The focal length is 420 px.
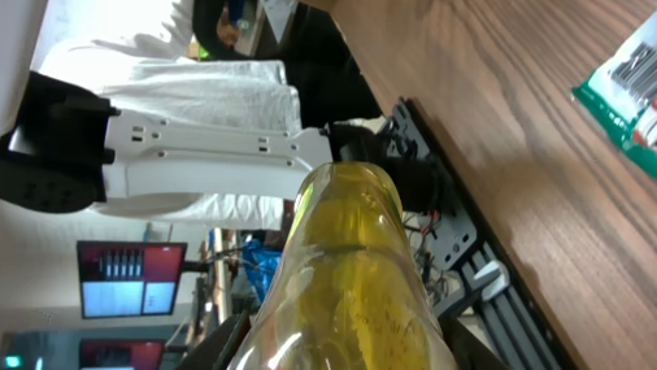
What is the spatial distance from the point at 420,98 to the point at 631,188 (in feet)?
0.998

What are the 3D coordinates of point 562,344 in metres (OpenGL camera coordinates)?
(0.199, -0.135, -0.347)

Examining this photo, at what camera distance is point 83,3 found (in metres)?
2.296

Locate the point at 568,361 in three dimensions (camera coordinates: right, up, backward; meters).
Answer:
(0.198, -0.146, -0.338)

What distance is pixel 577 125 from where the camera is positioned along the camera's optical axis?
1.151 ft

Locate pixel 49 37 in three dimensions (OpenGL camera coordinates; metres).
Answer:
(-1.489, 0.793, -2.282)

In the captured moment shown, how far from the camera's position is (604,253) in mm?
321

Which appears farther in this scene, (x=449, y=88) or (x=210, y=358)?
(x=449, y=88)

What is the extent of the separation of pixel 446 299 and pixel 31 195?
1.258 ft

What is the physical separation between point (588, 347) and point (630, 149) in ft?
0.520

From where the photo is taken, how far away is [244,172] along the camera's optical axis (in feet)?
1.226

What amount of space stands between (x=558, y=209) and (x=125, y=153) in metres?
0.368

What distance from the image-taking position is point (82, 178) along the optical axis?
0.320 meters

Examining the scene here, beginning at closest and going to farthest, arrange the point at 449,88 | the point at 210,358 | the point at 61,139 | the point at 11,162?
the point at 210,358 < the point at 11,162 < the point at 61,139 < the point at 449,88

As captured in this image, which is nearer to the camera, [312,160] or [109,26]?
[312,160]

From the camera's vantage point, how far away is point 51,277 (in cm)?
319.1

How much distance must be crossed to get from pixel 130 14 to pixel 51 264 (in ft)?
6.428

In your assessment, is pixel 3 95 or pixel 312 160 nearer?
pixel 3 95

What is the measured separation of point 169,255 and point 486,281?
4.520 feet

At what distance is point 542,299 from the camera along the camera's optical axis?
1.210ft

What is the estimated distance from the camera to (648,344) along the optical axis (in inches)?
11.31

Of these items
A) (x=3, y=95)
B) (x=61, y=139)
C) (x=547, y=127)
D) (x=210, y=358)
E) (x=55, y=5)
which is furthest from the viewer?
(x=55, y=5)

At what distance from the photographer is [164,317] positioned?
6.503ft
